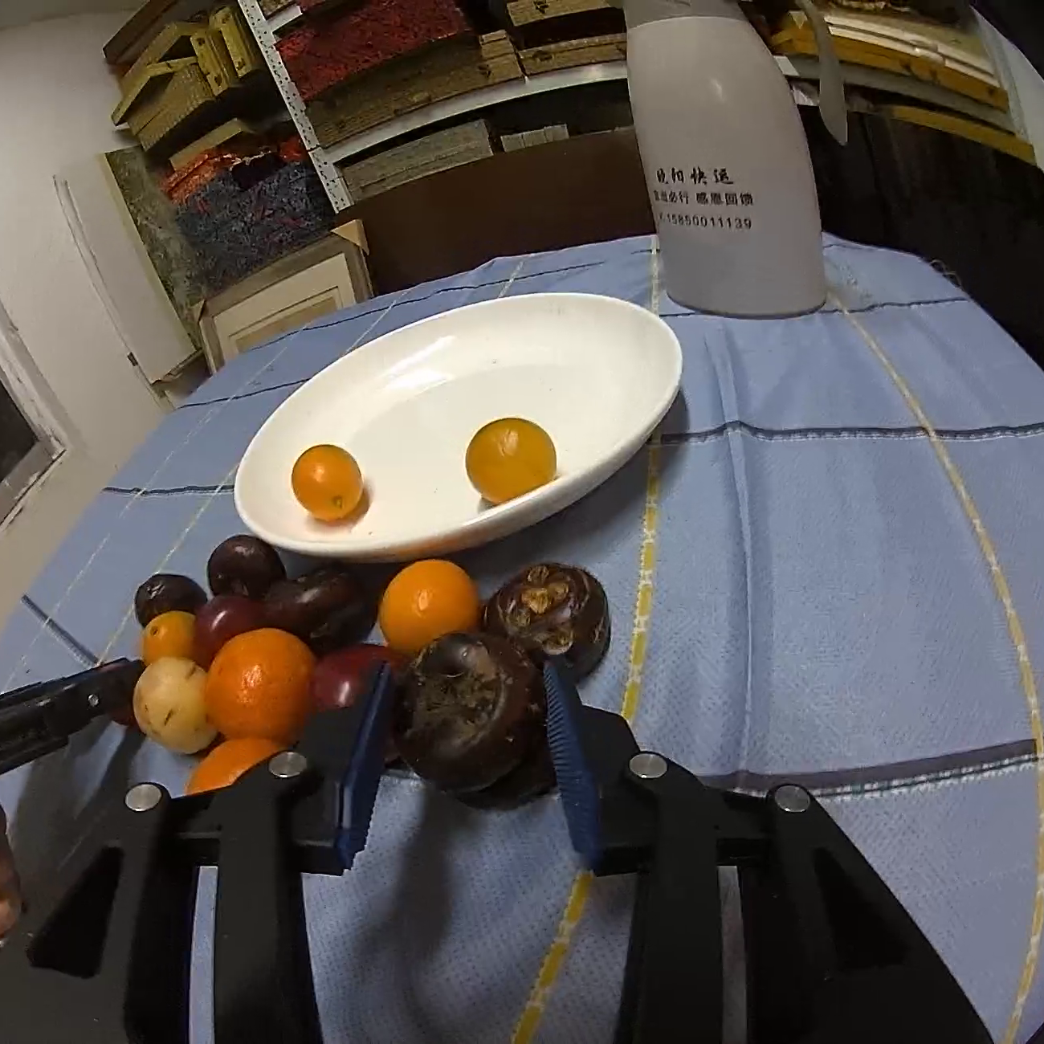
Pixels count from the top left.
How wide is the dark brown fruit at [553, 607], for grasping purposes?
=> about 3.9 cm
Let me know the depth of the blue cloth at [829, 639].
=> about 12.9 cm
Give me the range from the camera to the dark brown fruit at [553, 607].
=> about 15.3 cm
